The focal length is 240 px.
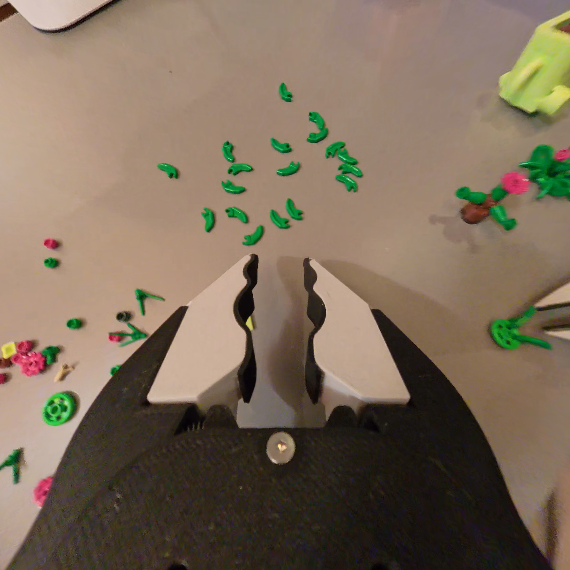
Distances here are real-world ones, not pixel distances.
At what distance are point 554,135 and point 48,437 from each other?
0.424 meters

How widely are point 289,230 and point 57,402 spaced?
189mm

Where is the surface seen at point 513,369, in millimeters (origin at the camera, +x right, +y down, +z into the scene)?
(145, 54, 152)

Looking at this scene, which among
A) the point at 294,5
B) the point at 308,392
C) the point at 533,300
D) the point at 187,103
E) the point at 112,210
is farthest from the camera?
the point at 294,5

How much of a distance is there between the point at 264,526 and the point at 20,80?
0.375 m

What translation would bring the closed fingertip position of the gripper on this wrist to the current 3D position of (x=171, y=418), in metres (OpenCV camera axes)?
(-0.028, 0.047, -0.094)

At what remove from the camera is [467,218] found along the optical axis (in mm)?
172

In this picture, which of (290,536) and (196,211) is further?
(196,211)

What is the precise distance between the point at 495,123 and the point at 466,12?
12.9 cm

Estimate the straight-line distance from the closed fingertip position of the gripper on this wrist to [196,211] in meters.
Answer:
0.086

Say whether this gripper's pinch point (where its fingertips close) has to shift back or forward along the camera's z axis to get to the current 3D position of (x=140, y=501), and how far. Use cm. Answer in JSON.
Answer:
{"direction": "back", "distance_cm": 11.0}

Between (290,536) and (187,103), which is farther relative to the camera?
(187,103)

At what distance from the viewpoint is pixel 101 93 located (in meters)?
0.213

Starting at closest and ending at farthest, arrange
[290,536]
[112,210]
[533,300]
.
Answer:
1. [290,536]
2. [533,300]
3. [112,210]

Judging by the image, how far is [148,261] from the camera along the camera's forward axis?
0.574 feet

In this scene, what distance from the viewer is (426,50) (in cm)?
21.6

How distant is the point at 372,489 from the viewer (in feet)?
0.146

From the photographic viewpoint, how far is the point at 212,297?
0.100 m

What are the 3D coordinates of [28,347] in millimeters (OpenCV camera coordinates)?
(-170, 42, 159)

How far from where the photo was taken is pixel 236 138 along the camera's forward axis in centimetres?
19.9

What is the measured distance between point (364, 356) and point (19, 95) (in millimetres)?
354

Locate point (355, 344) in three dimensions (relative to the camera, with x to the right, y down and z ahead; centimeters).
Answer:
(2.3, 2.0, 7.9)

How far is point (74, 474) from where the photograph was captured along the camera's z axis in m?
0.049

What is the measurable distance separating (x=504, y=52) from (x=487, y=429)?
311 mm

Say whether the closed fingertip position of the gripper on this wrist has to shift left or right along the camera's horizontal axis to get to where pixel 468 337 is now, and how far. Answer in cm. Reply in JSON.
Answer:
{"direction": "right", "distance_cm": 12.1}

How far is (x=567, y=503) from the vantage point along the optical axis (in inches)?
5.37

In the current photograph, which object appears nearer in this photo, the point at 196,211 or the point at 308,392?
the point at 308,392
